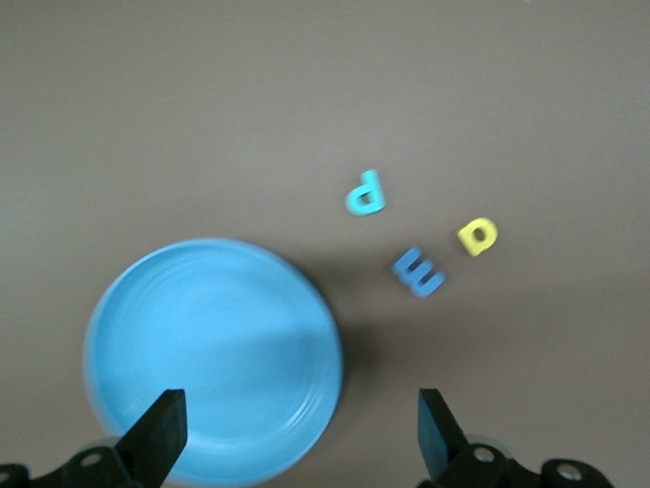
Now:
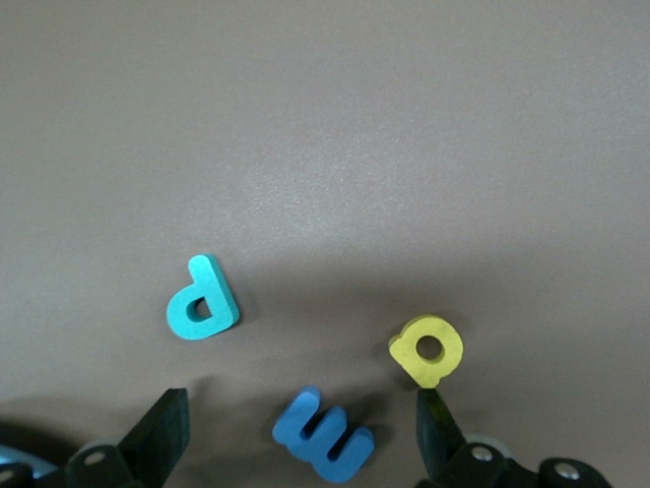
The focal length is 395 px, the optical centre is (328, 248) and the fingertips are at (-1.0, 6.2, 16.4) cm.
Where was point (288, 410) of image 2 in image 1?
[403, 255]
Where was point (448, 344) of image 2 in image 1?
[489, 232]
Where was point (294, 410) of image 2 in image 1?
[406, 256]
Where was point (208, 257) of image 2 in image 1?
[373, 171]
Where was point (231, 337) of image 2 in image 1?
[377, 216]
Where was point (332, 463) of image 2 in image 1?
[420, 286]
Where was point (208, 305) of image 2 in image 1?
[369, 197]
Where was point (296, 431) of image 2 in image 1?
[405, 268]
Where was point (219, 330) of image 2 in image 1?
[374, 211]
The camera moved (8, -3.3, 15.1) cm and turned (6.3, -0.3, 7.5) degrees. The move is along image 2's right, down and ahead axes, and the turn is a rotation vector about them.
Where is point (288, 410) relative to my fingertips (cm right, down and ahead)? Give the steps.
In image 1: (403, 255)
Lens distortion: small
Without the rotation = (403, 255) rotated by (-6.3, 0.3, -7.5) degrees = (409, 289)
Parallax in x = 409 - 288 = 121 px
Pixels from centre = 409 - 328 = 81 px
Depth = (focal length * move right - pixels from centre * move ahead) / parallax = (395 * 8 - 81 * 15.1) / 121 = (3160 - 1223.1) / 121 = 1936.9 / 121 = 16.0 cm
Right of the camera = (x - centre x) * depth / focal length = (288 - 328) * 16.0 / 395 = -1.6 cm
Down from the camera = (y - centre y) * depth / focal length = (410 - 248) * 16.0 / 395 = 6.6 cm
From the fingertips = (right, down, depth) - fingertips = (-1.6, 6.6, 16.0) - (-1.0, 6.2, 16.4) = (-0.6, 0.4, -0.4) cm
Would closing now pinch that exact spot? yes
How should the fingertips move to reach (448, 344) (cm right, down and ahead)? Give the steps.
In image 1: (489, 232)
Lens distortion: small
Without the rotation = (489, 232) rotated by (-6.3, 0.3, -7.5) degrees = (491, 254)
Parallax in y = 254 - 344 = -90 px
Pixels from centre = 254 - 248 = 6 px
Depth = (focal length * move down - pixels from centre * move ahead) / parallax = (395 * (-3.3) - 6 * 15.1) / (-90) = (-1303.5 - 90.6) / (-90) = -1394.1 / (-90) = 15.5 cm
Right of the camera = (x - centre x) * depth / focal length = (448 - 328) * 15.5 / 395 = 4.7 cm
Down from the camera = (y - centre y) * depth / focal length = (344 - 248) * 15.5 / 395 = 3.8 cm
From the fingertips = (right, down, depth) - fingertips = (4.7, 3.8, 15.5) - (-1.0, 6.2, 16.4) = (5.7, -2.4, -0.9) cm
Would closing now pinch that exact spot? no
